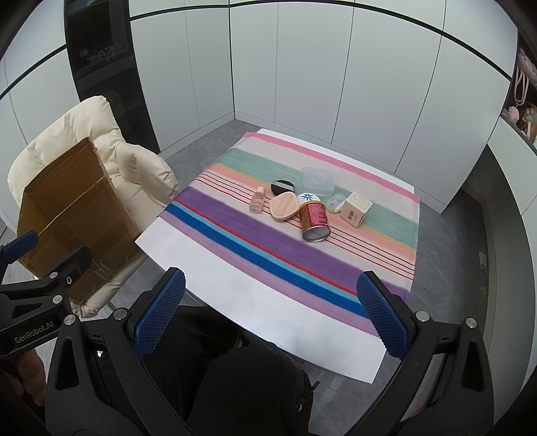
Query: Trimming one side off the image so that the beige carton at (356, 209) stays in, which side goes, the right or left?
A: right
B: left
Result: B
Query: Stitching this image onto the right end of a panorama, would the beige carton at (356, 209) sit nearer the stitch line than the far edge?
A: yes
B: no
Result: B
